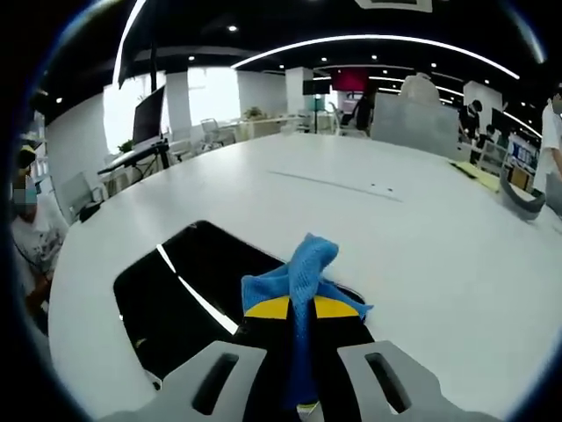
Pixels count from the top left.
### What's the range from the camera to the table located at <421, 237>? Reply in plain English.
18.4 cm, roughly.

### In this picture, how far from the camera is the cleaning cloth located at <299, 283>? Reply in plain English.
Estimated at 10.8 cm.

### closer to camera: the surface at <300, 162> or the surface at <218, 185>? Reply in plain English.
The surface at <218, 185>, it seems.

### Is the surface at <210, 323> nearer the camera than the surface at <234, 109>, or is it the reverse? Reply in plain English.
It's the surface at <210, 323>.

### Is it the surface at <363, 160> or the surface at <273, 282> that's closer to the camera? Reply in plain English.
Should be the surface at <273, 282>.

